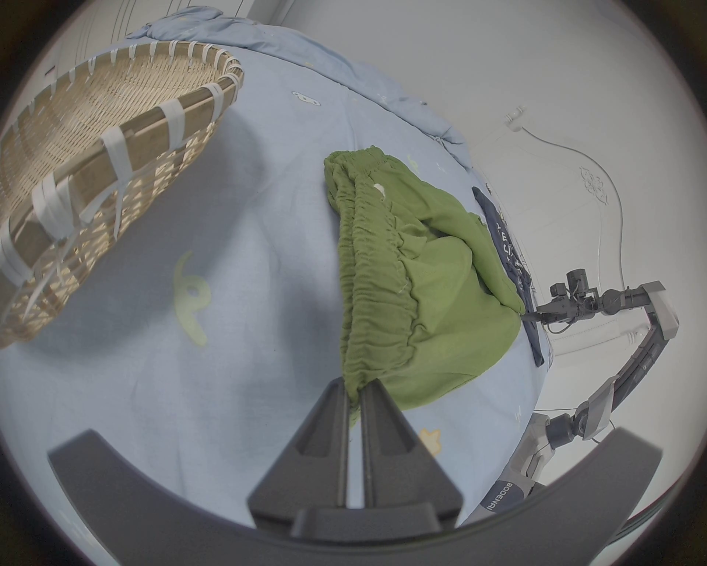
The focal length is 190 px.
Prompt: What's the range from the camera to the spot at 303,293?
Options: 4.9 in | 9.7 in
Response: 4.9 in

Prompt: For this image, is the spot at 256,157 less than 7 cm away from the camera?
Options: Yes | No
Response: No

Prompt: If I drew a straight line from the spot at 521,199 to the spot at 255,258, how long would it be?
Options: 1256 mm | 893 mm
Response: 1256 mm

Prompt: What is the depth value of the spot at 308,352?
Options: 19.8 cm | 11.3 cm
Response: 11.3 cm

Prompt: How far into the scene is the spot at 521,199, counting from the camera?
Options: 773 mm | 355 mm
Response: 773 mm

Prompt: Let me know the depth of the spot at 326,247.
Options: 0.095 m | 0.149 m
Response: 0.149 m

